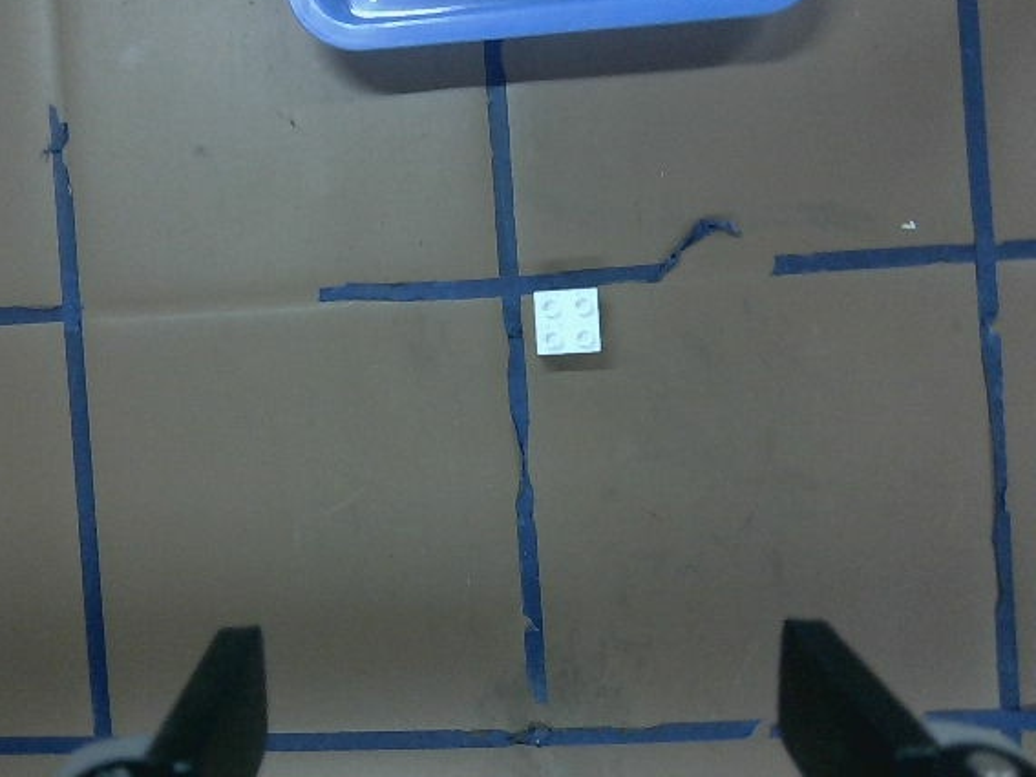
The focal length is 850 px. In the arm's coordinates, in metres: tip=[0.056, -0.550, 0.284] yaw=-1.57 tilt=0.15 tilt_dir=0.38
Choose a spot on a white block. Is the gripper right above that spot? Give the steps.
White block: at (567, 311)
Spot straight below the gripper: (512, 464)
Offset right in the picture: about 0.029 m
Offset up in the picture: about 0.078 m
Picture right, in the arm's axes = (cos(yaw), sin(yaw)) = (cos(-1.57), sin(-1.57)) = (0.001, -1.000)
Picture up, in the arm's axes = (-sin(yaw), cos(yaw)) = (1.000, 0.001)
Move = offset right * picture right + offset up * picture up = 0.029 * (0.001, -1.000) + 0.078 * (1.000, 0.001) = (0.078, -0.029) m
New position = tip + move = (0.056, -0.550) + (0.078, -0.029) = (0.134, -0.579) m
Length of the move = sqrt(0.078^2 + (-0.029)^2) = 0.083 m
Lined up (within 0.02 m)? 0.083 >= 0.02, so no
